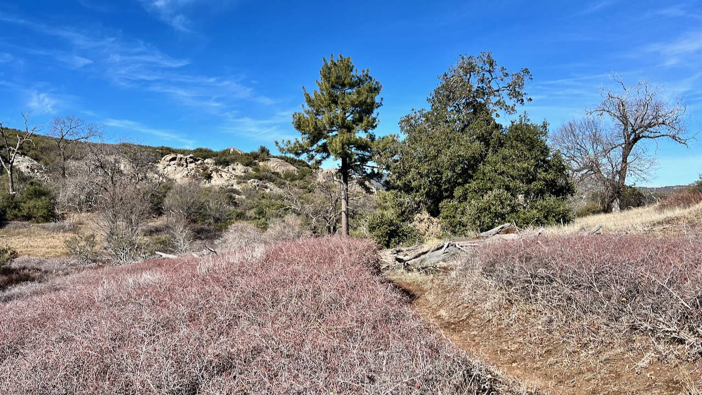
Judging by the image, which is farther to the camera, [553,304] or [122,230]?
[122,230]

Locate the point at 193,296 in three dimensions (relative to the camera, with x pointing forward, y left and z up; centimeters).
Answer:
(426, 193, -122)

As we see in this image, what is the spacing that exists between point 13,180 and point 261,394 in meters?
39.2

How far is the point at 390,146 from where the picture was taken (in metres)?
16.2

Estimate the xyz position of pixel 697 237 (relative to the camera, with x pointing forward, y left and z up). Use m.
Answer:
(5.37, -5.37, -0.62)

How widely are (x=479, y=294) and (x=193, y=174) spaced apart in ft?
126

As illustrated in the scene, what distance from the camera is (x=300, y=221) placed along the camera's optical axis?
2144cm

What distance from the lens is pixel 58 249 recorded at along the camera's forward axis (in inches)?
721

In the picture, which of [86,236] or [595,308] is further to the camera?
[86,236]

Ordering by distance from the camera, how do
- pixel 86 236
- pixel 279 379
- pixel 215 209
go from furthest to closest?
pixel 215 209
pixel 86 236
pixel 279 379

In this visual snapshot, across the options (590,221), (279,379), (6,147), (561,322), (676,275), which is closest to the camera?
(279,379)

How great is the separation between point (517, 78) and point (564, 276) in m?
15.8

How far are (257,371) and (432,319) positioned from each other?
3646mm

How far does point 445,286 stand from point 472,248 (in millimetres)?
945

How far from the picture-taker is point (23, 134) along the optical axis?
4378 centimetres

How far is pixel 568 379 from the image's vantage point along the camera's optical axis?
3500mm

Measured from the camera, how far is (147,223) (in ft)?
77.8

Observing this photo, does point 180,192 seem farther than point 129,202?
Yes

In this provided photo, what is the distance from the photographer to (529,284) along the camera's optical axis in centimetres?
493

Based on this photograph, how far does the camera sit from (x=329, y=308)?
3902 millimetres

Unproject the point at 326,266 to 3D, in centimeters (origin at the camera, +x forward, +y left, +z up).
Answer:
(537, 39, -107)

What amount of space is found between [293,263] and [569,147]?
22499 mm

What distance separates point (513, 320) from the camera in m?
4.90
